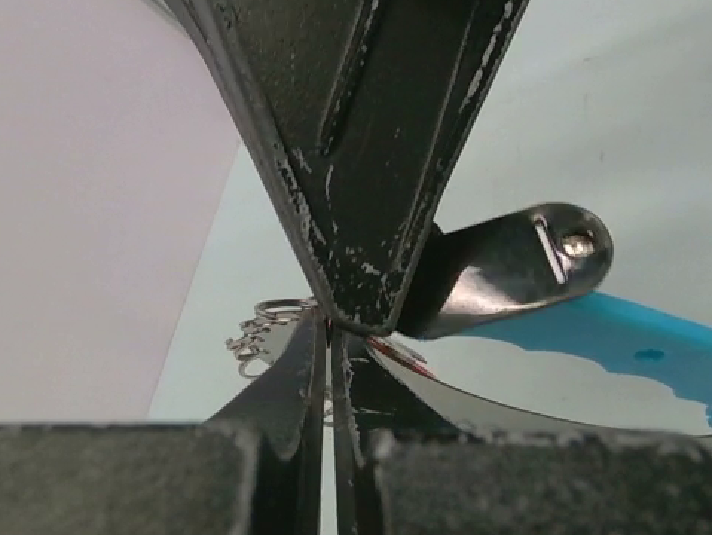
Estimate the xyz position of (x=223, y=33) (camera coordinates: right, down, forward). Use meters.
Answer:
(-0.024, -0.042, 0.101)

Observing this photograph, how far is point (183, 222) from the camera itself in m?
0.772

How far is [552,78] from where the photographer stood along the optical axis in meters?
0.499

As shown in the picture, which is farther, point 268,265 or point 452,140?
point 268,265

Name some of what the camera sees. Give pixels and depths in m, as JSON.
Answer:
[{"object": "strap", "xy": [660, 360], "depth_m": 0.171}]

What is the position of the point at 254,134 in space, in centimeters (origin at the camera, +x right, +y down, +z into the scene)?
(-1.9, -2.5, 10.6)

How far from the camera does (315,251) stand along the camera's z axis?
4.31 inches

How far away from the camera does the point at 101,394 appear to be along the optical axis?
655 millimetres

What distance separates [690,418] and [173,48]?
0.767 m

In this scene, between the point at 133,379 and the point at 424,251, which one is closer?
the point at 424,251

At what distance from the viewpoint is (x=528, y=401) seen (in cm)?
38.1

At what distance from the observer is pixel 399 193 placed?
0.370 feet

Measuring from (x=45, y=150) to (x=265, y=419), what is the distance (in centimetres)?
68.5

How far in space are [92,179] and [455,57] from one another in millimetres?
670

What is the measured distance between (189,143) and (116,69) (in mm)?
132

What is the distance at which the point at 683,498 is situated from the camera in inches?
1.30

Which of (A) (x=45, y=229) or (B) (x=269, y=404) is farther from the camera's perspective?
(A) (x=45, y=229)

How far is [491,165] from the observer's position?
0.500 meters
